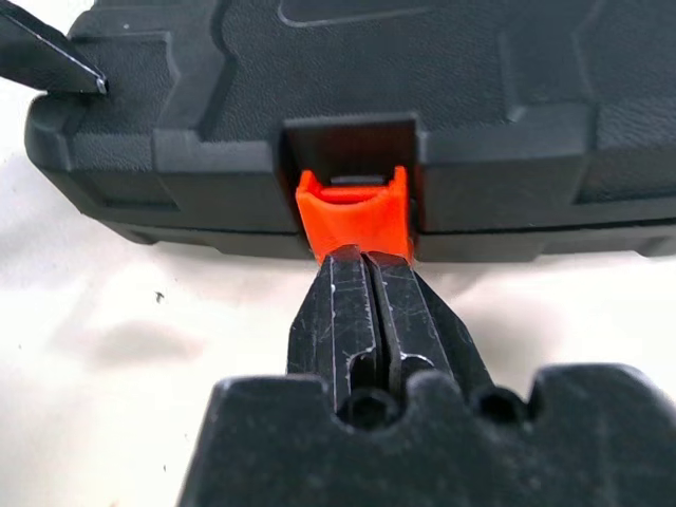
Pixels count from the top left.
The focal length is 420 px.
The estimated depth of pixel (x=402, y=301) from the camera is 7 centimeters.
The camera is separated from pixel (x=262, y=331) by 15 centimeters.
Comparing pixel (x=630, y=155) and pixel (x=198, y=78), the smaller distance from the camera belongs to pixel (x=630, y=155).
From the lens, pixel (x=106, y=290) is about 17 centimeters away.
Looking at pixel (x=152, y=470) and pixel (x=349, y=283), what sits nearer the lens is pixel (x=349, y=283).
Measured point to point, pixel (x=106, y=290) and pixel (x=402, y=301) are 15 centimeters apart.
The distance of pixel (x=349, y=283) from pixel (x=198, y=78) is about 8 centimeters.
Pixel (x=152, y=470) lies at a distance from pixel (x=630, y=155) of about 16 centimeters.
